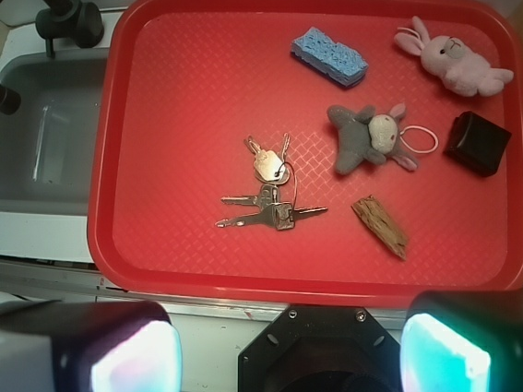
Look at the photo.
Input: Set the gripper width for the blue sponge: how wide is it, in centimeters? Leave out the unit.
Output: 3.2
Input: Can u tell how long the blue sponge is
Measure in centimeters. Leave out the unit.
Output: 7.3
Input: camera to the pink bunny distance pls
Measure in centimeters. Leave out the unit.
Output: 26.4
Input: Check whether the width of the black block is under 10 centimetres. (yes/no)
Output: Yes
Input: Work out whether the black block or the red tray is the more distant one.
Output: red tray
